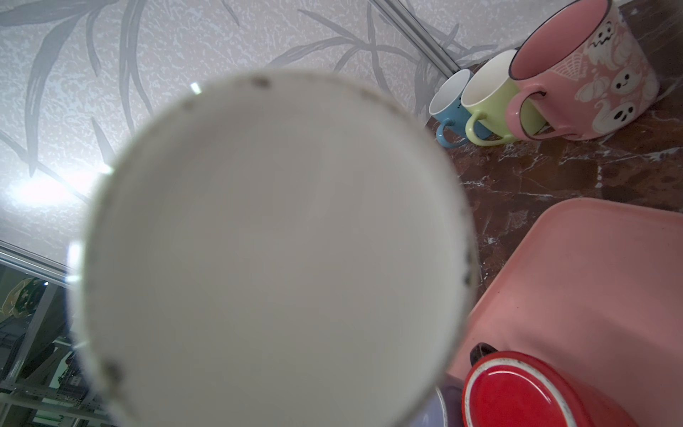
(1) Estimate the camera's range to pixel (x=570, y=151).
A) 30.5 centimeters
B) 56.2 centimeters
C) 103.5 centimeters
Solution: A) 30.5 centimeters
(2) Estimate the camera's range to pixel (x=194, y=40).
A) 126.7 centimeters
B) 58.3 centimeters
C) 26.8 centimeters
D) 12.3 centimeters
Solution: B) 58.3 centimeters
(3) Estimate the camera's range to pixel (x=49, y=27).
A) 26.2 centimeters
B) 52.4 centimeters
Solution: B) 52.4 centimeters
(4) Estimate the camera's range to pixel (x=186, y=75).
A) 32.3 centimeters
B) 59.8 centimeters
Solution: B) 59.8 centimeters
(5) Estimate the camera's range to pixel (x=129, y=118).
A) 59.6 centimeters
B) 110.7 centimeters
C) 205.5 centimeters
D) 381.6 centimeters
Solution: A) 59.6 centimeters
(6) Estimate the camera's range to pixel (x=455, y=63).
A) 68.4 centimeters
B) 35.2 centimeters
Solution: A) 68.4 centimeters
